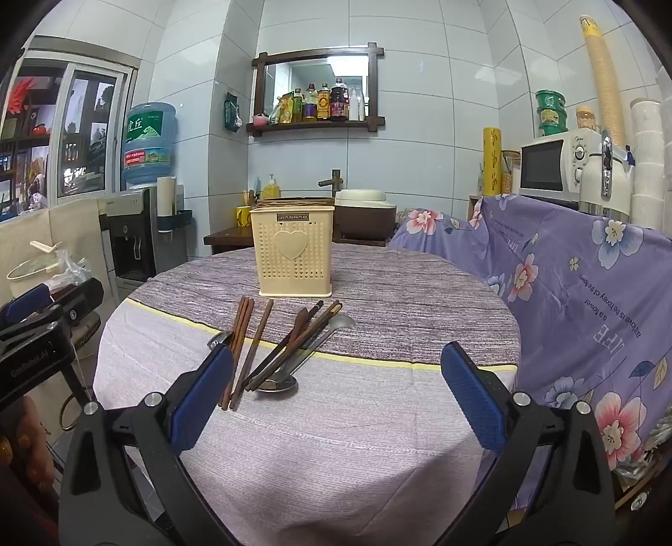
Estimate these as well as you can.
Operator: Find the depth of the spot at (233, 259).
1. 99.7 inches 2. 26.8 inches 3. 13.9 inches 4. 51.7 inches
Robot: 2.
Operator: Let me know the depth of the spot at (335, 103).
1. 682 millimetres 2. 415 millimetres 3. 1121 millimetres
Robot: 3.
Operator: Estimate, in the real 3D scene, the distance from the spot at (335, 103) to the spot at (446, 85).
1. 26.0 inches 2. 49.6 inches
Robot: 1.
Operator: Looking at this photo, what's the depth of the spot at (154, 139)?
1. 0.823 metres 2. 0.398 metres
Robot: 1.
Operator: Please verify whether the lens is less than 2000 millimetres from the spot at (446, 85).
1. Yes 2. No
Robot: 1.
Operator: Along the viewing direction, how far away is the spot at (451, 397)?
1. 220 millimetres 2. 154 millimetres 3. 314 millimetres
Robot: 1.
